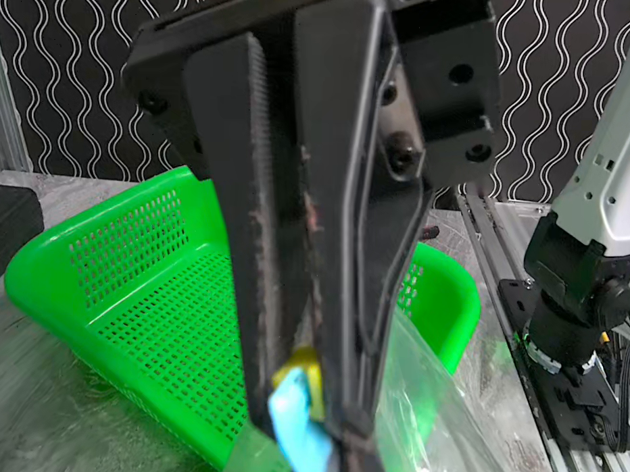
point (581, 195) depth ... 37.0 centimetres.
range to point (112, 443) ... 39.8 centimetres.
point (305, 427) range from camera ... 8.0 centimetres.
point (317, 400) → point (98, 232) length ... 44.1 centimetres.
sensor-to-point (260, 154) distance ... 9.6 centimetres.
